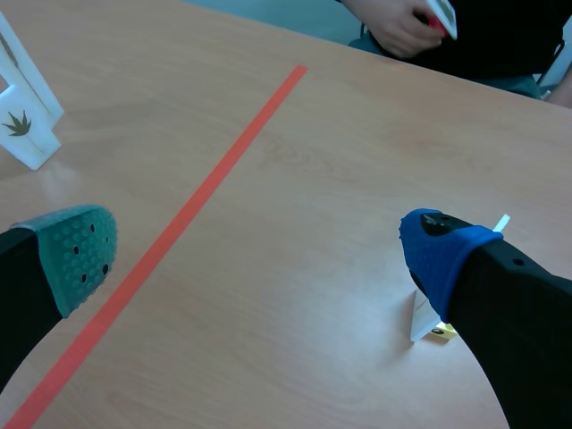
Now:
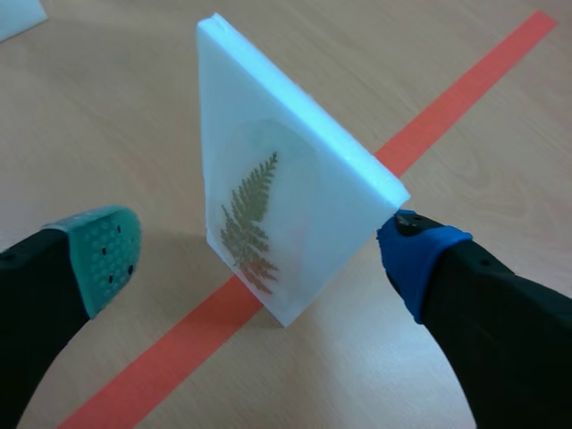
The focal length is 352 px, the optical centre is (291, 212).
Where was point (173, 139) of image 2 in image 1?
[138, 172]
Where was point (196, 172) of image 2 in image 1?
[152, 181]
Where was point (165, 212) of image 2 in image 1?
[144, 199]
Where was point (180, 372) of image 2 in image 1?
[167, 246]
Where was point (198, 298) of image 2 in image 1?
[167, 222]
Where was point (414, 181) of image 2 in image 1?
[248, 156]
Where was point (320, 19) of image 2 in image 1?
[190, 100]
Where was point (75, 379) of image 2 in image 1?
[129, 259]
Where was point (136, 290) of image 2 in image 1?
[142, 227]
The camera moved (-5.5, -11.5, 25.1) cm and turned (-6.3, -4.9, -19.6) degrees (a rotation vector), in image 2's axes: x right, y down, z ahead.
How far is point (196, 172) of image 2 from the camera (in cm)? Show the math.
Match in image 1: (152, 181)
Lens distortion: small
Corrected for the turn = (152, 181) rotated by (6.3, 4.9, 19.6) degrees = (207, 104)
Disparity in y = 104 - 172 = -68 px
Pixels from centre = 104 - 212 = -108 px
Depth = (focal length * move down - pixels from centre * move ahead) / disparity = (352 * (-11.5) - (-108) * 25.1) / (-68) = (-4048 - (-2710.8)) / (-68) = -1337.2 / (-68) = 19.7 cm
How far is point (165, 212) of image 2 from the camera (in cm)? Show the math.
Match in image 1: (144, 199)
Lens distortion: small
Corrected for the turn = (144, 199) rotated by (6.3, 4.9, 19.6) degrees = (195, 118)
Disparity in y = 118 - 212 = -94 px
Pixels from centre = 118 - 212 = -94 px
Depth = (focal length * move down - pixels from centre * move ahead) / disparity = (352 * (-11.5) - (-94) * 25.1) / (-94) = (-4048 - (-2359.4)) / (-94) = -1688.6 / (-94) = 18.0 cm
